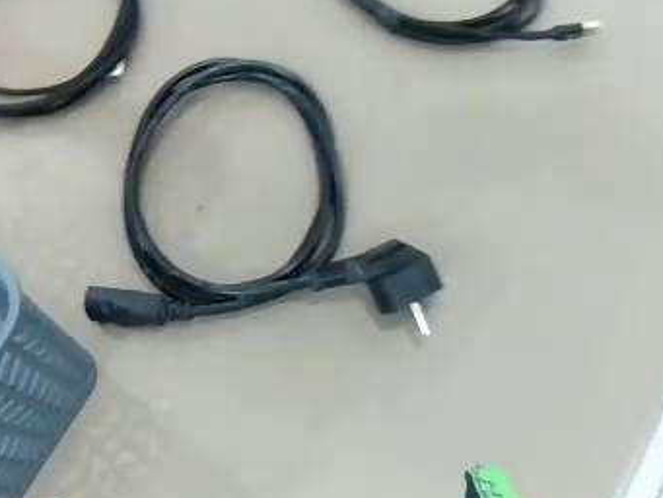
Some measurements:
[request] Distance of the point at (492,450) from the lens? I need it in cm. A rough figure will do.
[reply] 36 centimeters
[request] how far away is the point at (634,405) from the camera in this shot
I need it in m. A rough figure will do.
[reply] 0.37 meters
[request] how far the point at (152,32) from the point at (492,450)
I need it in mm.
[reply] 349 millimeters
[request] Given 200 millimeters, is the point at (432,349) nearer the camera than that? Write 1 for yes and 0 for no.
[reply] 0
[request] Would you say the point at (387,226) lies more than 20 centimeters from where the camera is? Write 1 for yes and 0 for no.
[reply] 1
